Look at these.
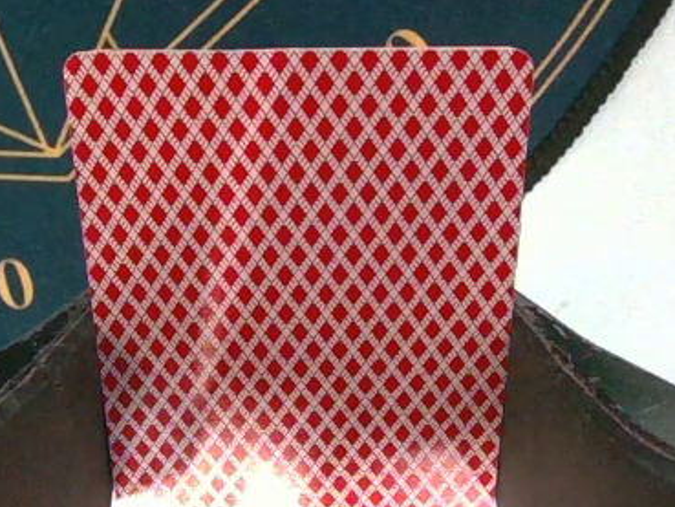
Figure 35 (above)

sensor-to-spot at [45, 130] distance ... 231 millimetres.
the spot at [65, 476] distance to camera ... 104 millimetres.
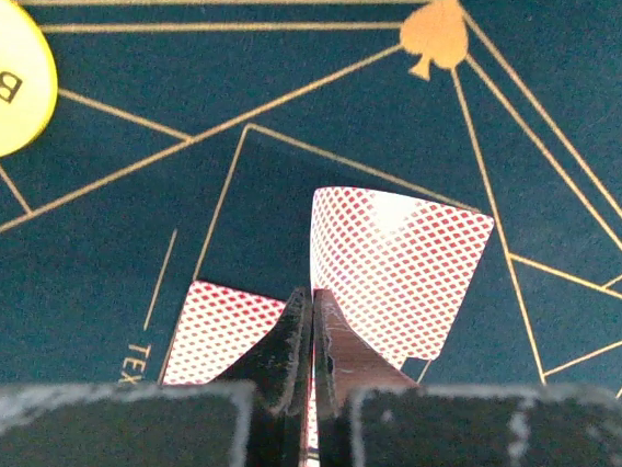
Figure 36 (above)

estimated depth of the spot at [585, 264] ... 180 millimetres.
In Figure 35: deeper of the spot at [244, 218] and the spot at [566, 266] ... The spot at [566, 266].
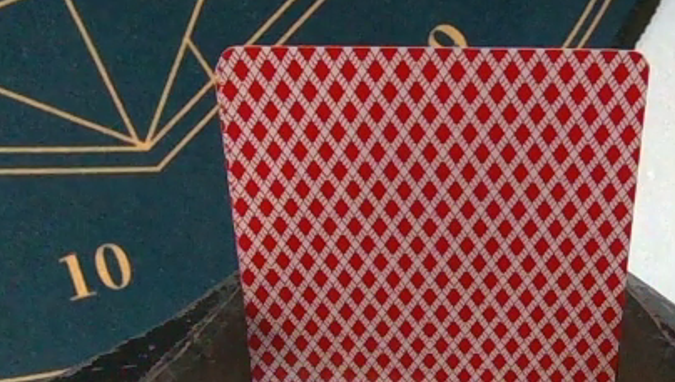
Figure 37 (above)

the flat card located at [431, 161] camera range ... 108 millimetres.
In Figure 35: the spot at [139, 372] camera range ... 119 millimetres.
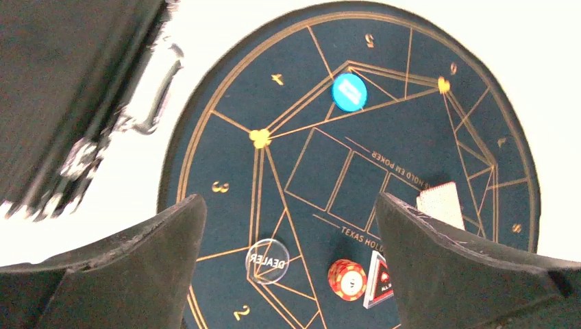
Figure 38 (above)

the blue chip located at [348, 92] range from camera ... 381 millimetres.
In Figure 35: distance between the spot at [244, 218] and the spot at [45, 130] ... 146 millimetres.
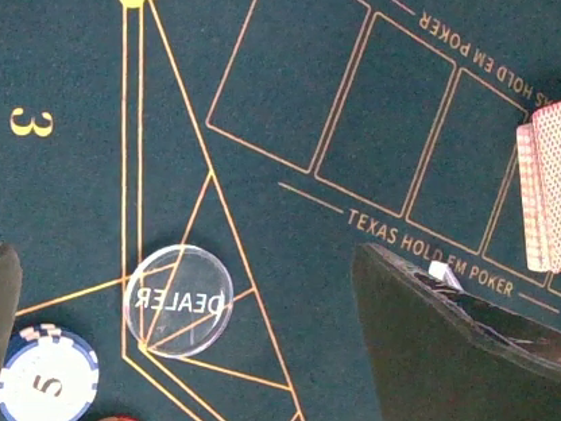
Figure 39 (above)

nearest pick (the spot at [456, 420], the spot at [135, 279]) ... The spot at [456, 420].
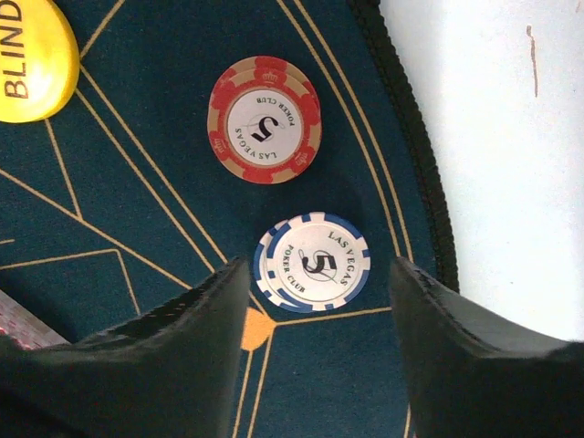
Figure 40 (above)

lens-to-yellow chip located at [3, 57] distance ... 146 millimetres.
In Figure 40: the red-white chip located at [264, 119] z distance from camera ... 138 millimetres.
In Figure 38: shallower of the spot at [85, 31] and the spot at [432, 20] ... The spot at [85, 31].
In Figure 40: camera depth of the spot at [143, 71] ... 149 millimetres.
